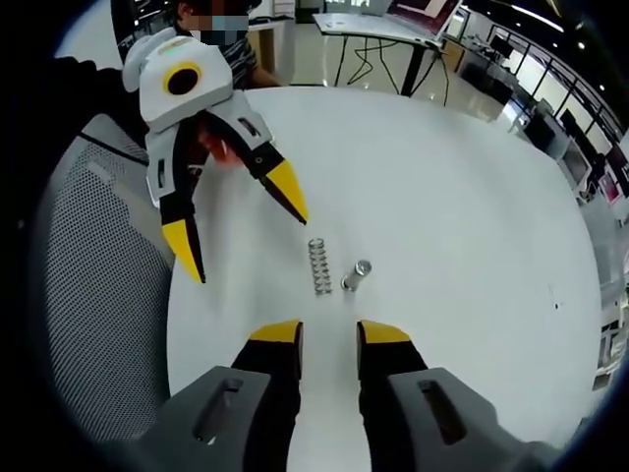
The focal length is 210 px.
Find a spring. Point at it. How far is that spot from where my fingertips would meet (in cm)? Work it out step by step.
Where the fingertips would meet: at (328, 328), depth ~ 12.5 cm
Spring: at (317, 256), depth ~ 19.9 cm
Ahead = object depth - fingertip depth = 19.9 - 12.5 = 7.4 cm
Right of the fingertips ~ -0.8 cm
Down from the fingertips ~ -3.9 cm
Distance = sqrt(ahead**2 + right**2 + down**2) = sqrt(7.4**2 + (-0.8)**2 + (-3.9)**2) = 8.4 cm
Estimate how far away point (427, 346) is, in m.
0.164
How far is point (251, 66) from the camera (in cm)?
52.4
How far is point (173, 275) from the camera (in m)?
0.183
